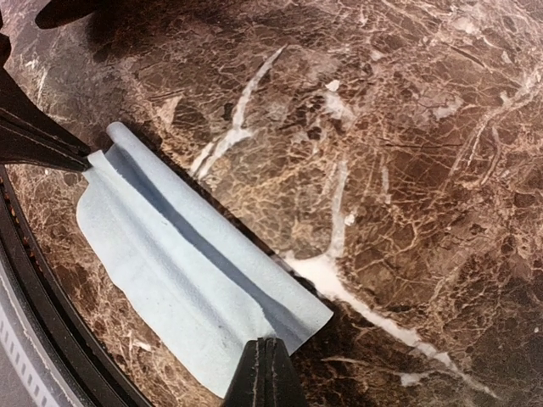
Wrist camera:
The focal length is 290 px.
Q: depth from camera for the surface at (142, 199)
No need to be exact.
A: roughly 13 cm
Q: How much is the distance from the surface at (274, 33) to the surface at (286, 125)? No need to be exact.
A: roughly 5 cm
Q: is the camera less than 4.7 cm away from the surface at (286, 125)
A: no
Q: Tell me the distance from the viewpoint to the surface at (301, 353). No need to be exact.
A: roughly 10 cm
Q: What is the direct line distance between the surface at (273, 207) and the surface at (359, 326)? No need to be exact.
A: roughly 6 cm
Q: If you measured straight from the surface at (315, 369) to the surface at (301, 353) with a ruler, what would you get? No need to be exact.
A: roughly 1 cm
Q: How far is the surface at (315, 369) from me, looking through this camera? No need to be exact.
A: roughly 10 cm
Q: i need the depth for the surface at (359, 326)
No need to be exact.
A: roughly 10 cm
